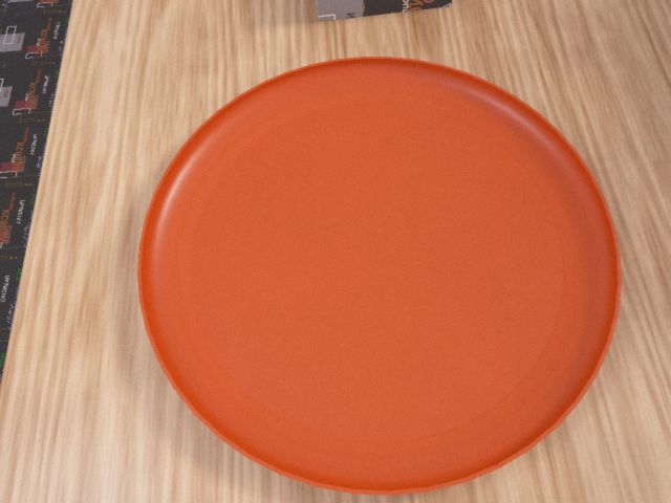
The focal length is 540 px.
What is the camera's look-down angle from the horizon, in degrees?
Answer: About 65 degrees
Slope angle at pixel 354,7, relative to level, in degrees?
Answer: About 90 degrees
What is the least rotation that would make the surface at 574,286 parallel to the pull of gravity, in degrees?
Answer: About 73 degrees
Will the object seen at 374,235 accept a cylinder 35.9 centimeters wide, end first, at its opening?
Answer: Nope
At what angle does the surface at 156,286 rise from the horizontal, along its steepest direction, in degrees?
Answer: About 34 degrees
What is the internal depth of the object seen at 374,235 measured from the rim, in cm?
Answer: About 1.5 centimeters
